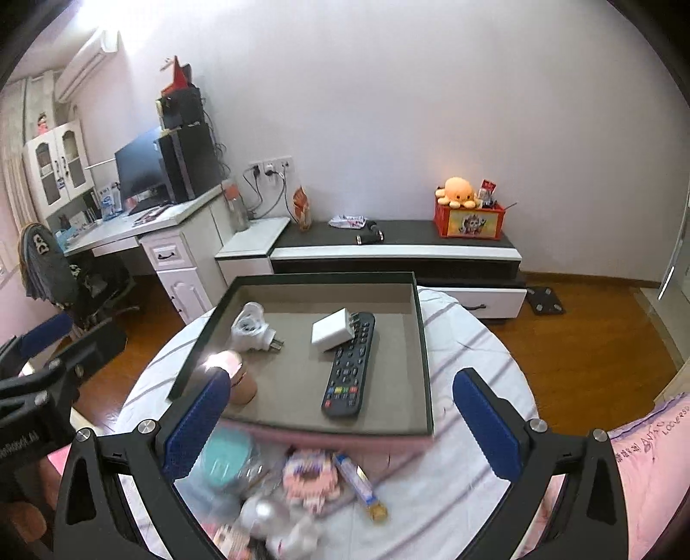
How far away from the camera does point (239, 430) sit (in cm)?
23.4

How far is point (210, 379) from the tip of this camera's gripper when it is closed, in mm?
64

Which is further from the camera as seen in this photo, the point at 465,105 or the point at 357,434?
the point at 465,105

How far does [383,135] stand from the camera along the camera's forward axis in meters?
1.11

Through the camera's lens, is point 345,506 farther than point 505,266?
No

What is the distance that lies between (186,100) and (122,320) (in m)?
1.68

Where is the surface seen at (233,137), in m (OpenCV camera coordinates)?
(-0.578, -0.858, 1.175)

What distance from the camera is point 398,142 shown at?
1.12m

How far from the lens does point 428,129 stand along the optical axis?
105.5 centimetres

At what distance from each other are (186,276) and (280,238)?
51.6cm

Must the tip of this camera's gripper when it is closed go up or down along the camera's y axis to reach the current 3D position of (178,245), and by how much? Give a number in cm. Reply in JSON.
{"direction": "up", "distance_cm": 25.6}

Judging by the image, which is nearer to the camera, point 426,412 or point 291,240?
point 426,412

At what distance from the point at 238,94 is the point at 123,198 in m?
1.06

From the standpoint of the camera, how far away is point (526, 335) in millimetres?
1130

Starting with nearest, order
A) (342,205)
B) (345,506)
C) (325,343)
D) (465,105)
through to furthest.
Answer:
(345,506), (325,343), (465,105), (342,205)

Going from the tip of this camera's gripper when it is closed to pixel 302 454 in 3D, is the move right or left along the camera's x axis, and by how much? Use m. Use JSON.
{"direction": "left", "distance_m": 0.037}

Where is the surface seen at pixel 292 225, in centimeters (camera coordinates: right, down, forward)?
(-26.7, -39.5, 144.6)

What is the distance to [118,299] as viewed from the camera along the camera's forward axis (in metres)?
1.48

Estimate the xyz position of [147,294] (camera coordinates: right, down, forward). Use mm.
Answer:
(-1628, -4, 1821)

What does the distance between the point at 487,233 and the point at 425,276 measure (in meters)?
0.40

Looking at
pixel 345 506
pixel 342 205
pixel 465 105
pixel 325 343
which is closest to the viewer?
pixel 345 506

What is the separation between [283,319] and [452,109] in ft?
4.12

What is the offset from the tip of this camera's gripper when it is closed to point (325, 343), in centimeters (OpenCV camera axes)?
(-2.0, 2.4, 20.0)

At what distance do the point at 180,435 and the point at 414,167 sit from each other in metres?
1.39

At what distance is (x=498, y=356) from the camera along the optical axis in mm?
300

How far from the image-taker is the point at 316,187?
1.33 meters

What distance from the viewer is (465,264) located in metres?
1.09
